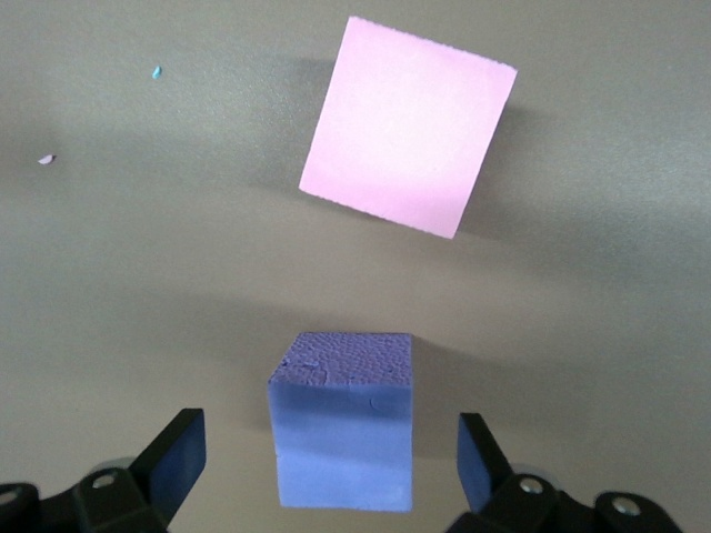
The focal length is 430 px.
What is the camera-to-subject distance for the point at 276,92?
8.24 inches

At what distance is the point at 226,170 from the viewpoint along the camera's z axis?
22.0 cm

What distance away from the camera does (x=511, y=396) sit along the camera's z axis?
0.757 feet

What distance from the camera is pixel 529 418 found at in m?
0.233

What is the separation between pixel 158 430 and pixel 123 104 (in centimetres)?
18.5

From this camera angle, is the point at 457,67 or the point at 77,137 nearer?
the point at 457,67

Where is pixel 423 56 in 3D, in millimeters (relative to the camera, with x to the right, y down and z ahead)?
(22, -73, 145)

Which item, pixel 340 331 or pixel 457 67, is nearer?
pixel 457 67

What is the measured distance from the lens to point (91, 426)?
26.2 centimetres

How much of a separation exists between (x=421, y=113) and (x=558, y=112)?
89 mm

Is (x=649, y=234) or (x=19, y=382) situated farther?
(x=19, y=382)

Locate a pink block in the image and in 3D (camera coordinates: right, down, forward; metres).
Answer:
[407,123], at (0.017, -0.051, 0.150)

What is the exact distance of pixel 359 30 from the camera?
5.72 inches

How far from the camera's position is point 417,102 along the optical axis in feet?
0.486

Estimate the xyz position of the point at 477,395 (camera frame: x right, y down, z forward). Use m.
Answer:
(0.064, 0.068, 0.233)

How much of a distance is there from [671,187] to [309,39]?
0.184 m

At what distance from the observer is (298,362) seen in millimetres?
194

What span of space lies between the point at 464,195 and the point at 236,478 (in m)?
0.217
